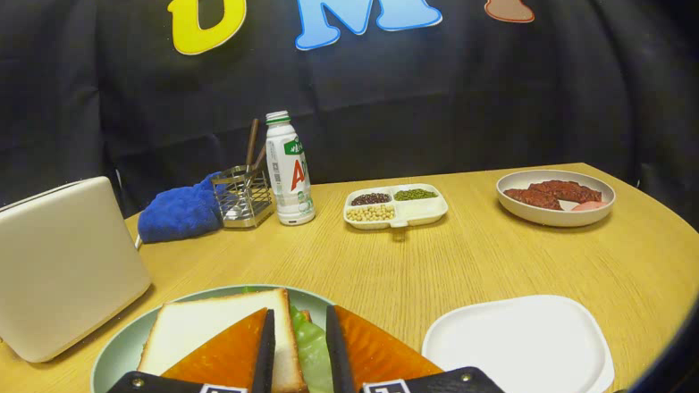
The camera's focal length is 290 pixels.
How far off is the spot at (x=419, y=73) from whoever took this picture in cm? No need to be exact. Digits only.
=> 58
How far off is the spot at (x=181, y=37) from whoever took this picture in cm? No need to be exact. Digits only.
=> 64
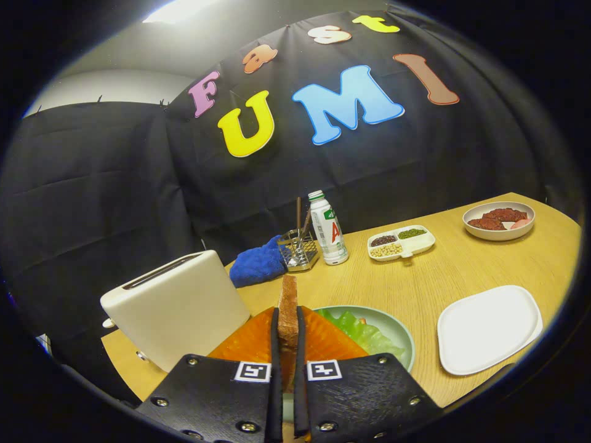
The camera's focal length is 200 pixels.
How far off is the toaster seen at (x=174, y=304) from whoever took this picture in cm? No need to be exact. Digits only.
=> 21
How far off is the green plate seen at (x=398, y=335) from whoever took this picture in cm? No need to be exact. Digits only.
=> 17
